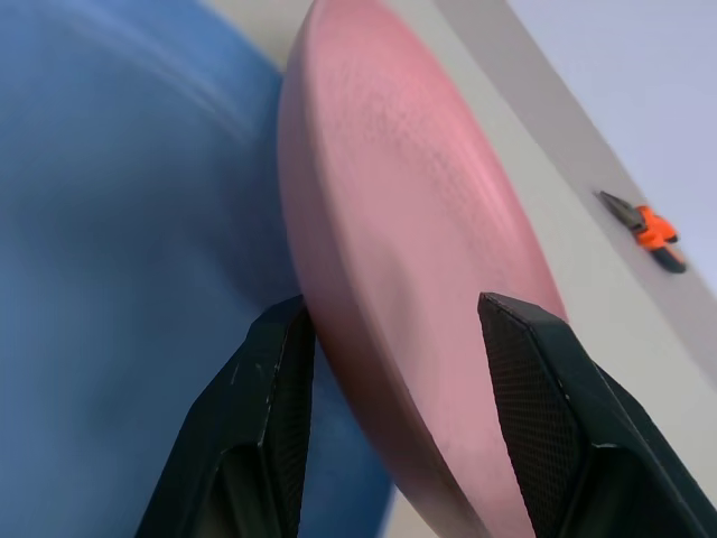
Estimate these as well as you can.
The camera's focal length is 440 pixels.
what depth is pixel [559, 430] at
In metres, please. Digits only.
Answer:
0.065
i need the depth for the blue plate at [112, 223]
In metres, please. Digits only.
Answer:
0.110
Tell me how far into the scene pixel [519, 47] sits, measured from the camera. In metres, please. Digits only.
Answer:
0.452
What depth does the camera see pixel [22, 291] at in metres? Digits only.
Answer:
0.092
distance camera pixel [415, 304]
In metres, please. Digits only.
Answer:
0.162
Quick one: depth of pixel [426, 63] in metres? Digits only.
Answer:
0.204
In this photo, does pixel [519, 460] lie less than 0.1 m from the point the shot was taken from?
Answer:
yes
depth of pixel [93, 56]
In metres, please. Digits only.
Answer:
0.123
